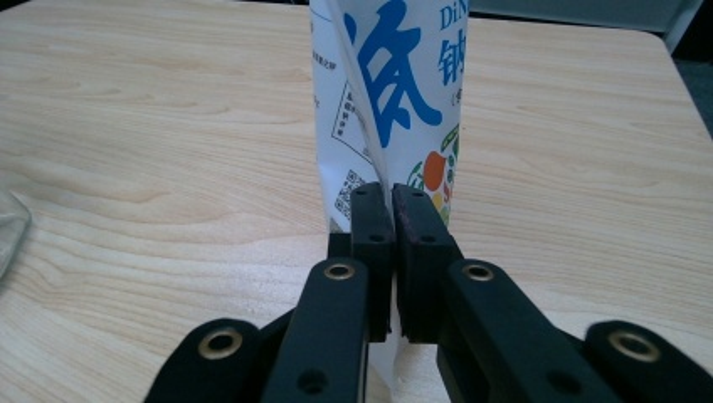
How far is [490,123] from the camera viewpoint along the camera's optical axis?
0.26 m

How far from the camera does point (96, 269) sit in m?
0.19

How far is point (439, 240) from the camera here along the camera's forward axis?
0.08m

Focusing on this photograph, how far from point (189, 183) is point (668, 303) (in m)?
0.26

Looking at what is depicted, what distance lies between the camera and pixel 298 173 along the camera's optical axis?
0.775 feet

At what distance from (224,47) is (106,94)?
12.1 centimetres

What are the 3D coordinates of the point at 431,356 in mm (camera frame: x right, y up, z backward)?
(31, -65, -151)

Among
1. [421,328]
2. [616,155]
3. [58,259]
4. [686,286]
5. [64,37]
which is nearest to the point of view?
[421,328]

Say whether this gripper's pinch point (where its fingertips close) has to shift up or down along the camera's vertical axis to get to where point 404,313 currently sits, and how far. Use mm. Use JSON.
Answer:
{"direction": "down", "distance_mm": 18}

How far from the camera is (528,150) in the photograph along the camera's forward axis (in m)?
0.24

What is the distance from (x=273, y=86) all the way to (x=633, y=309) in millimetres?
289

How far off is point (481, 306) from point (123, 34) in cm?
50.8

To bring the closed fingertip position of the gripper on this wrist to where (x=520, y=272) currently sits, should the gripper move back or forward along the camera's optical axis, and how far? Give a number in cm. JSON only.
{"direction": "forward", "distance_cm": 6.5}

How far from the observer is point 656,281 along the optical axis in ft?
0.56

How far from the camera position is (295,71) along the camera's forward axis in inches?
13.12

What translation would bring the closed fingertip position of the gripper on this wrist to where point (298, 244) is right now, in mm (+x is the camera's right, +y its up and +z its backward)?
(-40, -17, -84)

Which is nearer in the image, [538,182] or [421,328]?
[421,328]

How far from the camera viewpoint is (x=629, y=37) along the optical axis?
343 millimetres

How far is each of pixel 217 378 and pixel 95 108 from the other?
344mm

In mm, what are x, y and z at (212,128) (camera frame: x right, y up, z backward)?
(-109, 56, -278)

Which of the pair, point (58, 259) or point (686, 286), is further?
point (58, 259)

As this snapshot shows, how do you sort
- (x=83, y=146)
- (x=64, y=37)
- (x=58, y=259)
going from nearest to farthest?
(x=58, y=259) → (x=83, y=146) → (x=64, y=37)

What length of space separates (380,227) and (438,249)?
0.01m

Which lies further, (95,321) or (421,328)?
(95,321)

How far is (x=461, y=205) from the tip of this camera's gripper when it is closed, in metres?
0.11

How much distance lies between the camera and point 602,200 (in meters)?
0.21

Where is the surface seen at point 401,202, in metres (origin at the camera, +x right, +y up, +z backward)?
(0.012, 0.000, -0.097)
